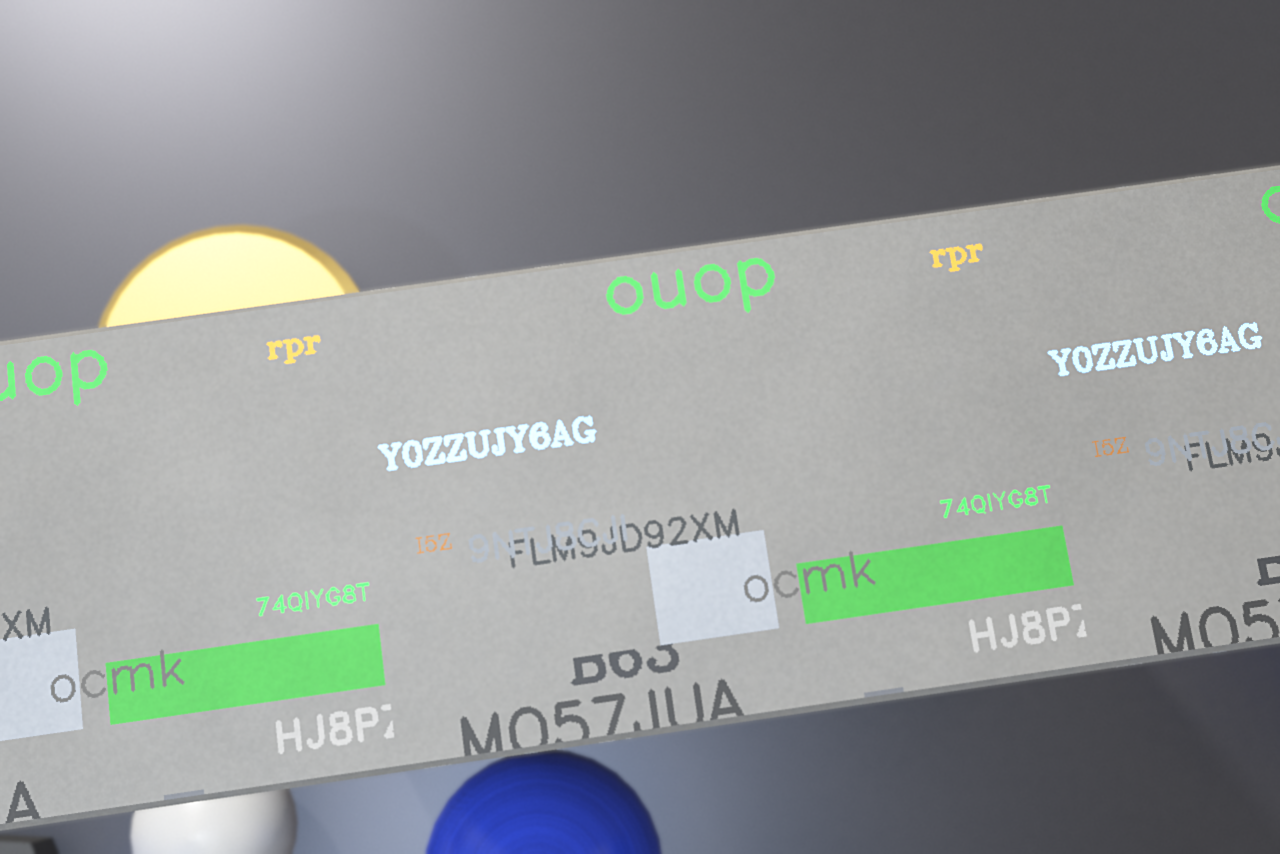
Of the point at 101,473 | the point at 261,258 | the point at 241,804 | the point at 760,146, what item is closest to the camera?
the point at 101,473

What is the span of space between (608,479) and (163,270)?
29.8 cm

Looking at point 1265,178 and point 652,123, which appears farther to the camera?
point 652,123

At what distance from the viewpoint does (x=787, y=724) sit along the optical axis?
1.468 feet

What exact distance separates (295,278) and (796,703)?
0.983 feet

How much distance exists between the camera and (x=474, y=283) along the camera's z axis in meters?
0.180

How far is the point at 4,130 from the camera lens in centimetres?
48.0

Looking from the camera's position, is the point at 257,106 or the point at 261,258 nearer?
the point at 261,258

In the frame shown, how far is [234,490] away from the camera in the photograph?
0.176 metres

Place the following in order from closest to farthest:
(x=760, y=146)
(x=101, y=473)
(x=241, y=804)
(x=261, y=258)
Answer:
1. (x=101, y=473)
2. (x=241, y=804)
3. (x=261, y=258)
4. (x=760, y=146)

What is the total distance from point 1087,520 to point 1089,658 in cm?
1.6

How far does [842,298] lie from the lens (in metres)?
0.180

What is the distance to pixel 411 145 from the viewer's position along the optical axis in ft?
1.572

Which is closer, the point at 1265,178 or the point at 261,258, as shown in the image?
the point at 1265,178

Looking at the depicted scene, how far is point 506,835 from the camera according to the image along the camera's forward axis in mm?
381

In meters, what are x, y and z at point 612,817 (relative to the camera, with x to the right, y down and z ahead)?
(-0.007, 0.104, 0.389)

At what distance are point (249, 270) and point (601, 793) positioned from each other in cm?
18.4

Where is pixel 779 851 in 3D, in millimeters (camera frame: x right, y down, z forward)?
(42, 128, 441)

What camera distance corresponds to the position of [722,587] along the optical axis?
0.174 metres

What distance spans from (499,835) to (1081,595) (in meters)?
0.241

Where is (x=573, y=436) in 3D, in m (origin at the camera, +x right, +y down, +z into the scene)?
(-0.008, 0.001, 0.177)

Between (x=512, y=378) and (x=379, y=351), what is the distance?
0.017m

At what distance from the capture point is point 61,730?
0.561 ft
